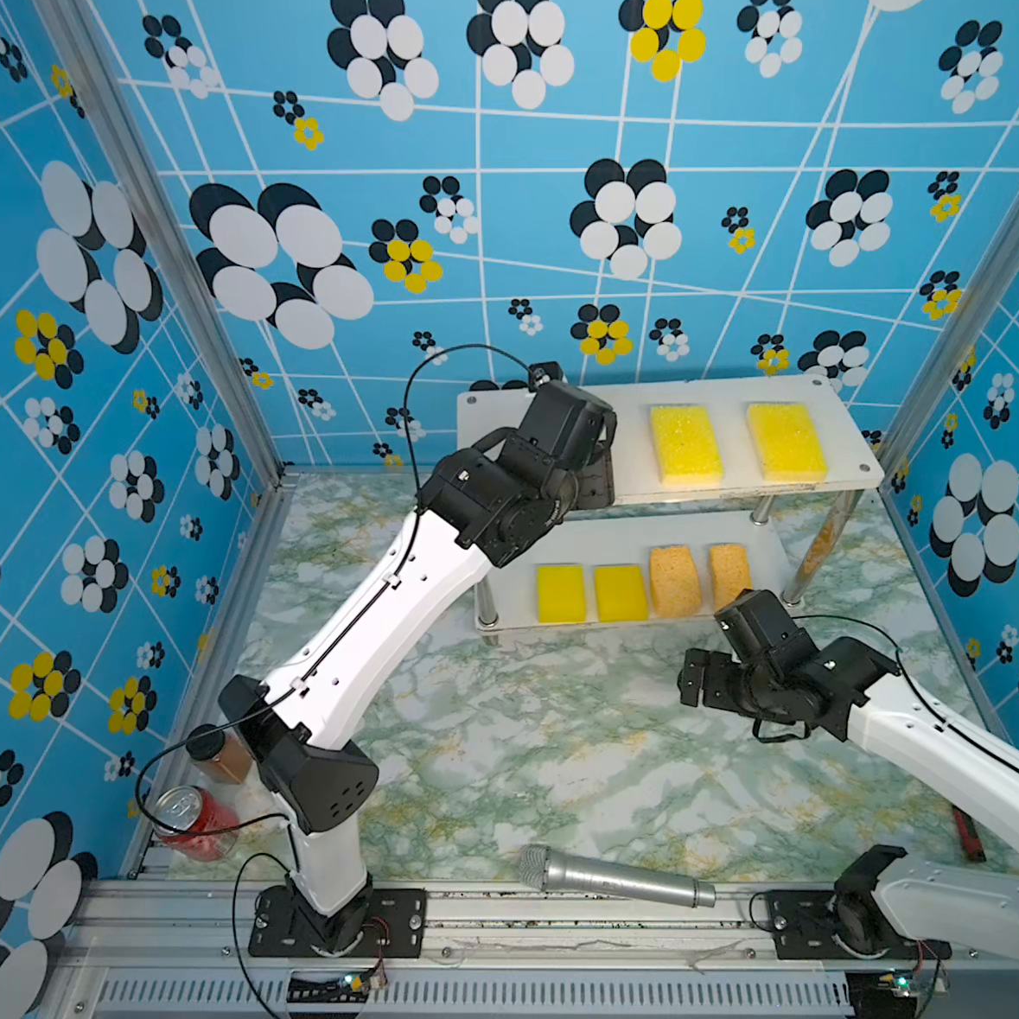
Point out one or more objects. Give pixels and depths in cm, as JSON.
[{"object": "yellow sponge", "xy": [559, 589], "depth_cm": 97.2}]
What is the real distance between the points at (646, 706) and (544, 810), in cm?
20.8
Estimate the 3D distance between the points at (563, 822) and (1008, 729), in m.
0.678
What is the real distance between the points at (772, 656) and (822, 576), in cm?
52.5
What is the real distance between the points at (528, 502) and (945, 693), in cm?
80.3
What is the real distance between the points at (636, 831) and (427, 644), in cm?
40.6
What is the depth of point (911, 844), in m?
0.813
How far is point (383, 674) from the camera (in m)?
0.470
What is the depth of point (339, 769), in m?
0.455
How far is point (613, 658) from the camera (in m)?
0.981
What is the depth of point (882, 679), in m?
0.550
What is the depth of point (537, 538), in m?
0.515
